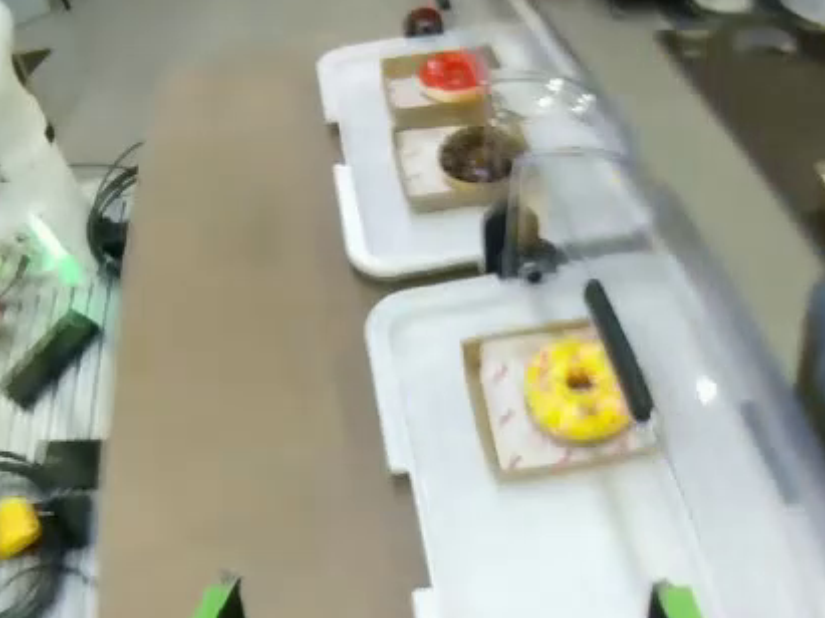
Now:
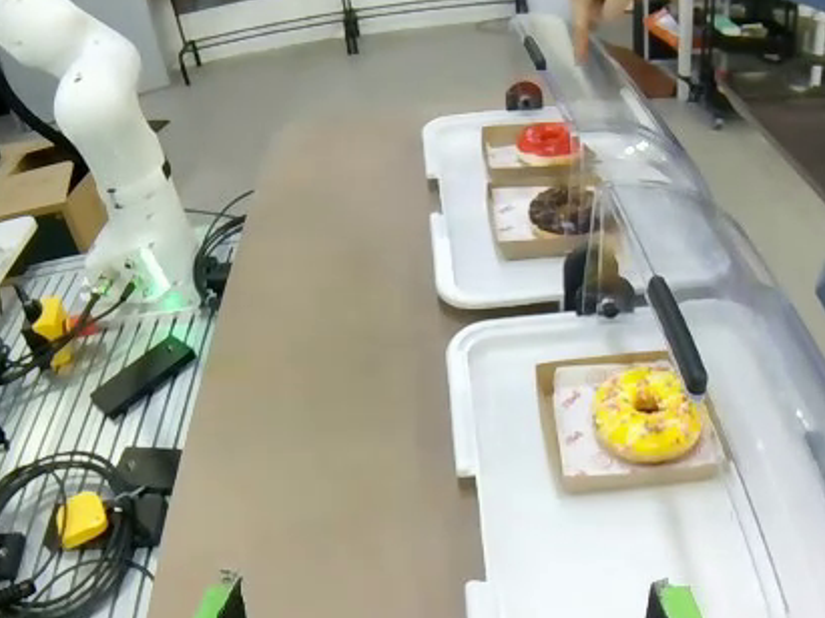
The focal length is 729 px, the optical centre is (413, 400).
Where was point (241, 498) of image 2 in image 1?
[170, 510]
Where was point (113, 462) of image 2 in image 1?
[31, 458]
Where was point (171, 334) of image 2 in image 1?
[71, 307]
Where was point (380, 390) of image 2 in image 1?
[299, 375]
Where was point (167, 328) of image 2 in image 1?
[66, 300]
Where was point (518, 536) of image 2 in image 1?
[458, 532]
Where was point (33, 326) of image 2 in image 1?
out of view
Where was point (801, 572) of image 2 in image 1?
[755, 611]
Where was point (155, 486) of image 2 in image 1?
[80, 483]
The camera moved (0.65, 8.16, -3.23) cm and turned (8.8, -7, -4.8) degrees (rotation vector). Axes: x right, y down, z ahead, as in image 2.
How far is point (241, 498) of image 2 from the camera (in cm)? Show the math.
Same point in image 1: (170, 510)
Lens distortion: too large to triangulate
Depth ≈ 61.2 cm
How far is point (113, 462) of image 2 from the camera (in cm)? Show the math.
Same point in image 1: (31, 458)
Lens distortion: too large to triangulate
Depth ≈ 86.1 cm
